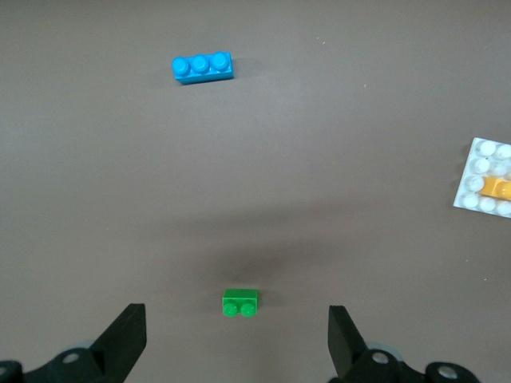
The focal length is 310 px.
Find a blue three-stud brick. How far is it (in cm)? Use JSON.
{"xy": [201, 68], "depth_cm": 47.6}
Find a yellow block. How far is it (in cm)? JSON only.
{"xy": [497, 187], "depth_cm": 52.3}
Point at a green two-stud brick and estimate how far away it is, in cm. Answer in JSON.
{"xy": [238, 301], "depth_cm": 56.1}
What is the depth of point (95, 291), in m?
0.597
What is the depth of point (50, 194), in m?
0.564
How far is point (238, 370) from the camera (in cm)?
62.6
